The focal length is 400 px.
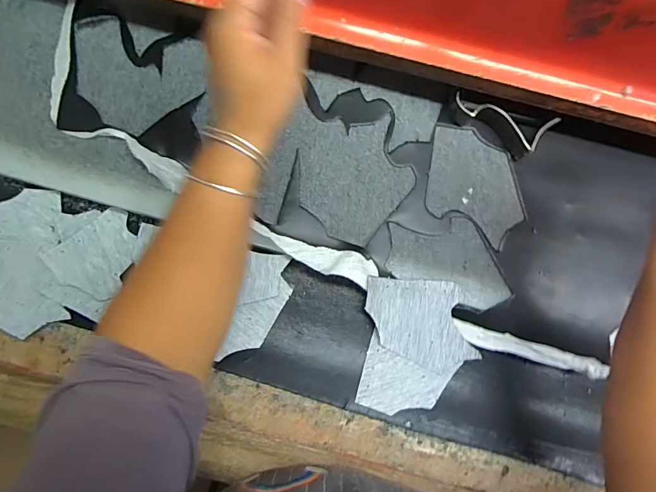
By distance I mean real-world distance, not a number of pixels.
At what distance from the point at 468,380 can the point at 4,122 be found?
587 millimetres

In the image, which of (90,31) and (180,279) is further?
(90,31)

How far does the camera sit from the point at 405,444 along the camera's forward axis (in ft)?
1.382

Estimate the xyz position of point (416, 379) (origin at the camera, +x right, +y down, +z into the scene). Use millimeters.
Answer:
(99, 148, 437)

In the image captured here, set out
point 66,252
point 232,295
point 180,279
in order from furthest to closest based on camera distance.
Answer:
1. point 66,252
2. point 232,295
3. point 180,279

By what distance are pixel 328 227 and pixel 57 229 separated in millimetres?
307

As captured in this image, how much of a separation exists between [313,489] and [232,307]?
15.3 centimetres

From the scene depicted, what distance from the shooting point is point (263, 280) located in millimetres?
441

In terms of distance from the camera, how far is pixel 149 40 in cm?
45.6

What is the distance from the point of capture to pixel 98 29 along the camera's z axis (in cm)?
45.2

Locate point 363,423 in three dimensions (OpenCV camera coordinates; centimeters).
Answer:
(3.8, 19.1, 42.4)

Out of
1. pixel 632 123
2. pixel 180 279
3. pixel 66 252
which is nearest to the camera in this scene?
pixel 180 279

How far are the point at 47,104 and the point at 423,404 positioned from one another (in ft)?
1.734

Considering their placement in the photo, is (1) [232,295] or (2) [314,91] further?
(2) [314,91]

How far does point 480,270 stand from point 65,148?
47.2 cm

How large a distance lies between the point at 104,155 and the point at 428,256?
1.216ft

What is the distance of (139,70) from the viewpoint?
45.1 cm

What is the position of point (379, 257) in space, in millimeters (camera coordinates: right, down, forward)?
(55, 12, 427)

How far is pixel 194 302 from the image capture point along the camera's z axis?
295 mm

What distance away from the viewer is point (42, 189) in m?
0.451

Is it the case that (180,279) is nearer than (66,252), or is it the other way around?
(180,279)

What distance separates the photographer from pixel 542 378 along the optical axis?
0.449 m

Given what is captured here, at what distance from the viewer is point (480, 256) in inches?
17.02
